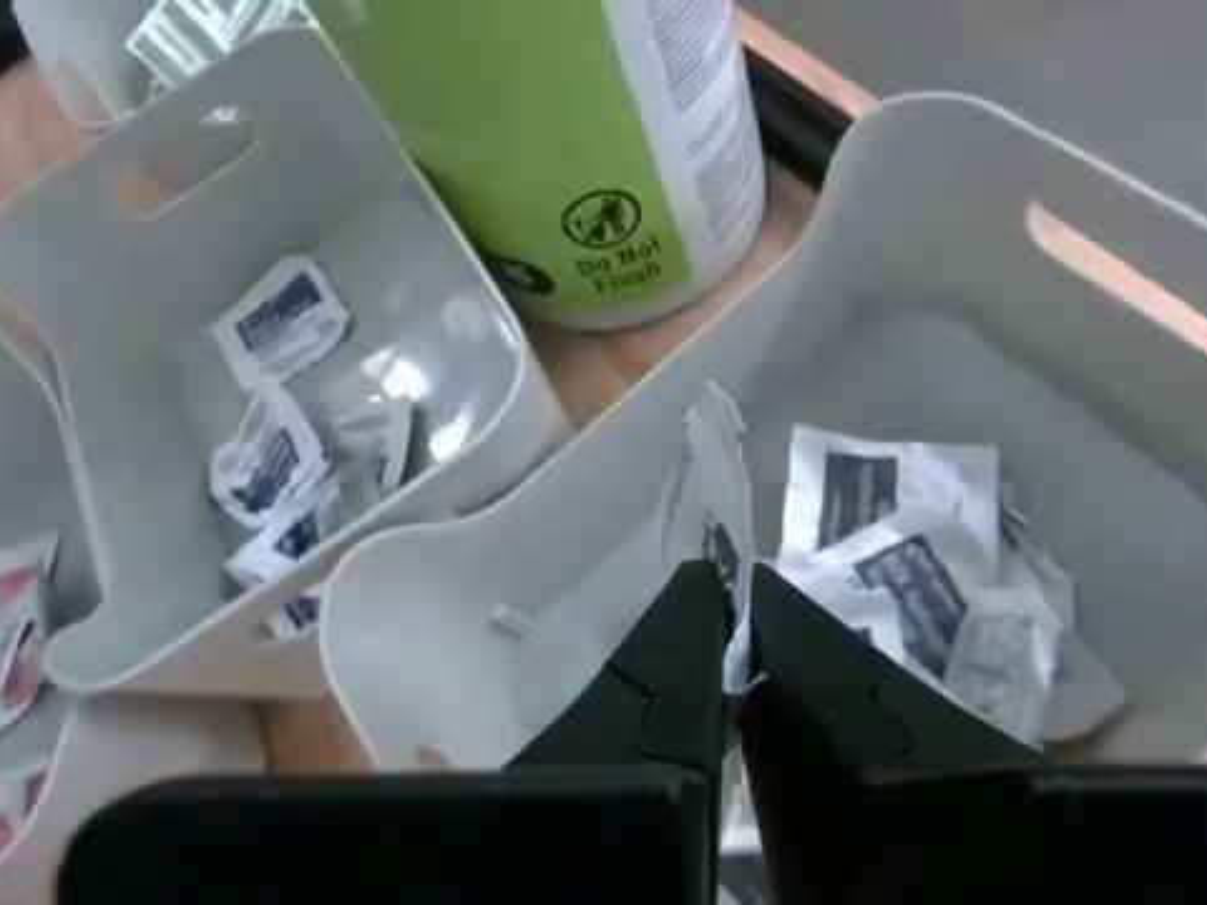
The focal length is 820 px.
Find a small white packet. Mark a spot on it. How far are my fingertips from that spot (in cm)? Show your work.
Where the fingertips would meet: pixel (736, 592), depth ~ 10.9 cm
Small white packet: pixel (280, 330), depth ~ 32.1 cm
Ahead = object depth - fingertip depth = 32.1 - 10.9 = 21.2 cm
Right of the fingertips ~ -16.0 cm
Down from the fingertips ~ -6.7 cm
Straight-line distance = sqrt(ahead**2 + right**2 + down**2) = sqrt(21.2**2 + (-16.0)**2 + (-6.7)**2) = 27.4 cm
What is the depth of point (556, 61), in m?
0.189
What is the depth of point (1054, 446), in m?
0.227
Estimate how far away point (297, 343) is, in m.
0.316
